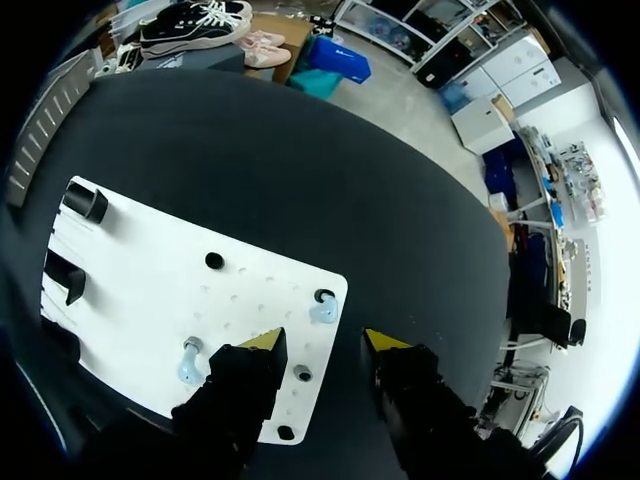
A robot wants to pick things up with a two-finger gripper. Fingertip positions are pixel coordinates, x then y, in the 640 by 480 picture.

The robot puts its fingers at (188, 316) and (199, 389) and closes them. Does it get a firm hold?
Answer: Yes

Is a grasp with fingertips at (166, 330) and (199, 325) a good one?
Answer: No

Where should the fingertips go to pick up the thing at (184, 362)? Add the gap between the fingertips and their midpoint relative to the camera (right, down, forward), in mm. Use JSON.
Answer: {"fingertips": [[171, 357], [216, 352]], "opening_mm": 34, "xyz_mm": [-87, 69, 107]}

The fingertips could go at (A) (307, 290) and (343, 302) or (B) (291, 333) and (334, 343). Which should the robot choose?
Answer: A

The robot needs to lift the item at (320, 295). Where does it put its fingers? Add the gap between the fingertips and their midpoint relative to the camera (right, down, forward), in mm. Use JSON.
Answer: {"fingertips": [[299, 299], [344, 312]], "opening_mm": 37, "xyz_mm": [-1, 40, 150]}

